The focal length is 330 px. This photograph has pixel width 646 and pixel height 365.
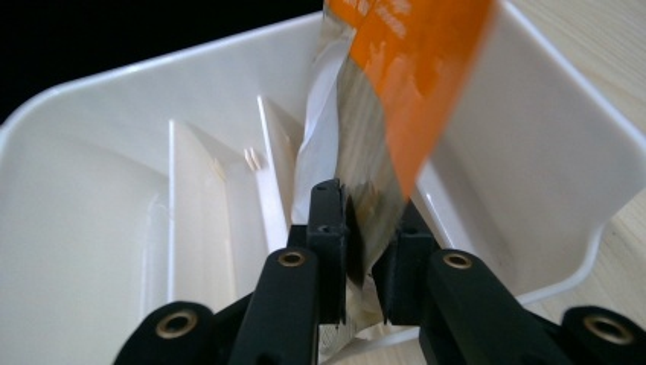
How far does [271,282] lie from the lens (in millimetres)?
62

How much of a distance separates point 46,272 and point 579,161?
8.80 inches

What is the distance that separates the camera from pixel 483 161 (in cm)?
19.1

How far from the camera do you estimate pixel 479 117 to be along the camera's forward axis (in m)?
0.184

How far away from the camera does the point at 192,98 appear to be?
177 millimetres

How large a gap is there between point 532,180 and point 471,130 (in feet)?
0.172

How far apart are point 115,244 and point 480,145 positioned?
0.714ft

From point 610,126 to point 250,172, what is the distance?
0.186 metres

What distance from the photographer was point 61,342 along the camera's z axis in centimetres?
14.0

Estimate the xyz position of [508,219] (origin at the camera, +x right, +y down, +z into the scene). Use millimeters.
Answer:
(100, 20, 178)

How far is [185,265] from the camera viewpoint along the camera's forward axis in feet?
0.467

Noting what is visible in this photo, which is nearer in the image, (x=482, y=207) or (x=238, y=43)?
(x=238, y=43)

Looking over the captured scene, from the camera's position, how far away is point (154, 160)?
20.8 cm

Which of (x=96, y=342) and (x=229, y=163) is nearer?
(x=96, y=342)

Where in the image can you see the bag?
(366,152)

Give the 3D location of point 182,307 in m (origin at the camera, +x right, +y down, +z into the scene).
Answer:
(-0.025, 0.022, 0.058)

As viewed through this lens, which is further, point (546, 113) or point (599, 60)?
point (599, 60)

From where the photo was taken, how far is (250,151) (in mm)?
220
